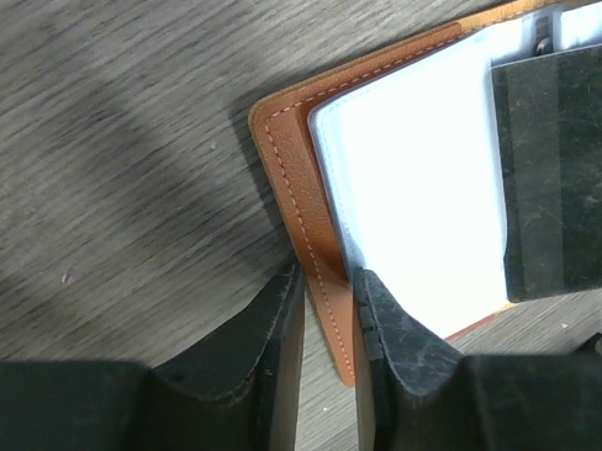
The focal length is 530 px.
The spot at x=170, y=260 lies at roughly 138 millimetres from the camera.
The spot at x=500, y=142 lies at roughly 144 millimetres from the camera.
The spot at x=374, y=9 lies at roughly 122 millimetres from the camera.
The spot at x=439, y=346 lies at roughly 87 millimetres from the camera.
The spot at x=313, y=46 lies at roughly 122 millimetres from the camera.
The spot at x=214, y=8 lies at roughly 112 millimetres from the camera.
